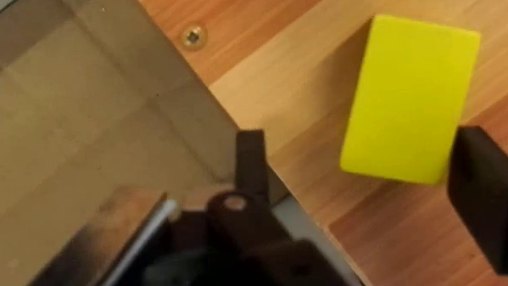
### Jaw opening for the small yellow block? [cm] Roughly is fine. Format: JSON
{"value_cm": 3}

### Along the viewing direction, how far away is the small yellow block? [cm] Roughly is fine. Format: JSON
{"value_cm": 16}

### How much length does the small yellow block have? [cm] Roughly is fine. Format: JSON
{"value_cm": 4}

